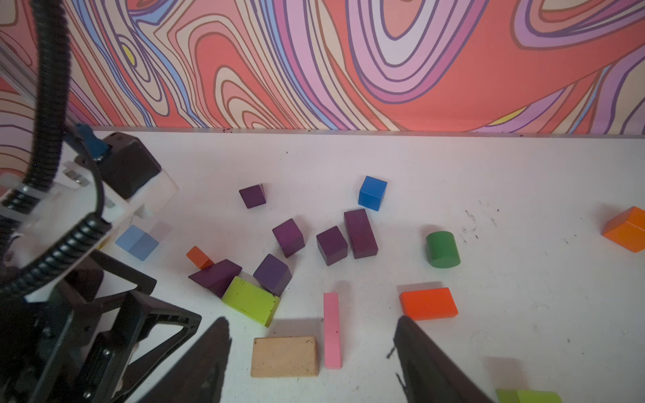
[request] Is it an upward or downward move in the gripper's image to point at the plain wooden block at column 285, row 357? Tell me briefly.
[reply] In the picture, down.
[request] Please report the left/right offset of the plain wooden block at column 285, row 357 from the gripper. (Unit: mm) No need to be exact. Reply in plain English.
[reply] Roughly 25 mm left for the plain wooden block at column 285, row 357.
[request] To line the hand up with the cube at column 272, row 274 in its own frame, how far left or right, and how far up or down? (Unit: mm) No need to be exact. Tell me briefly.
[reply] Move the gripper 46 mm left and 97 mm down.
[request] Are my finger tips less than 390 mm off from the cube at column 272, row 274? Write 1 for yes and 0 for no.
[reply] 1
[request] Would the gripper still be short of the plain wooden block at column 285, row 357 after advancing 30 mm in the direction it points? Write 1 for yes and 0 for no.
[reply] 1
